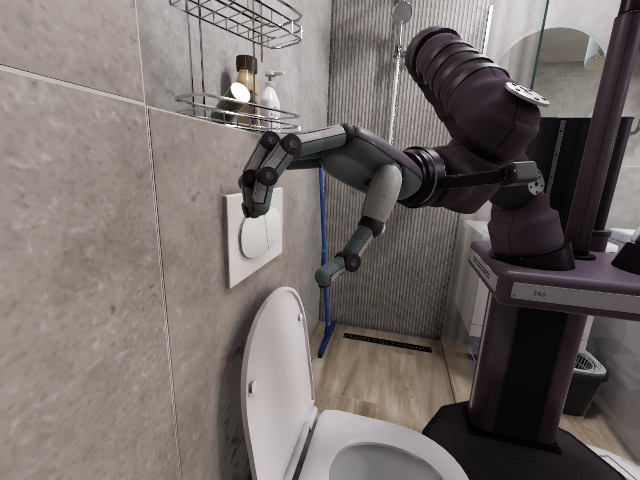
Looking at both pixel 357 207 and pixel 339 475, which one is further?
pixel 357 207

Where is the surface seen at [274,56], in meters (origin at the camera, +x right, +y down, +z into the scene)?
(-0.168, -0.679, 1.112)

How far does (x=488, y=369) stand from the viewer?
994 mm

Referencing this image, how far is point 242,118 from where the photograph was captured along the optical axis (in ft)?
2.662

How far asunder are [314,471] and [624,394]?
4.938ft

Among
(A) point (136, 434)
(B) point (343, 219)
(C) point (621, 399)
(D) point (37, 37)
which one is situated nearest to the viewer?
(D) point (37, 37)

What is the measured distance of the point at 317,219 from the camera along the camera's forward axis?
1957 millimetres

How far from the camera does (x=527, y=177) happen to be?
10.03 inches

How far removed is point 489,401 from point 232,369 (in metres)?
0.892

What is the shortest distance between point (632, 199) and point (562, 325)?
1304 mm

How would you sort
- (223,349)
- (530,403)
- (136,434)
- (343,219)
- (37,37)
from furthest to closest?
(343,219) → (530,403) → (223,349) → (136,434) → (37,37)

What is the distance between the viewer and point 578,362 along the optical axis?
153.1 cm

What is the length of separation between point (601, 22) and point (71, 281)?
7.674ft

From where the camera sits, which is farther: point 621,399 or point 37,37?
point 621,399

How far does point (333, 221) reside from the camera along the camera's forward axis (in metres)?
2.078

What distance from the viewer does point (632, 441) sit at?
1.272 m

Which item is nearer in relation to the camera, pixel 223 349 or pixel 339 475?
pixel 223 349

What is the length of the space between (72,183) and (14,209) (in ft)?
0.167

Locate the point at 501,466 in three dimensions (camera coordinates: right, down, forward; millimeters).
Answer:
(562, 701, 931)

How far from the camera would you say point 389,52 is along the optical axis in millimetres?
1766

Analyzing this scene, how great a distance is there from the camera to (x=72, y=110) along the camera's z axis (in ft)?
0.896

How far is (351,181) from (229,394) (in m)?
0.528

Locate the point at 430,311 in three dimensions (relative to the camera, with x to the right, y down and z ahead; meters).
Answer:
(0.753, 0.487, 2.050)
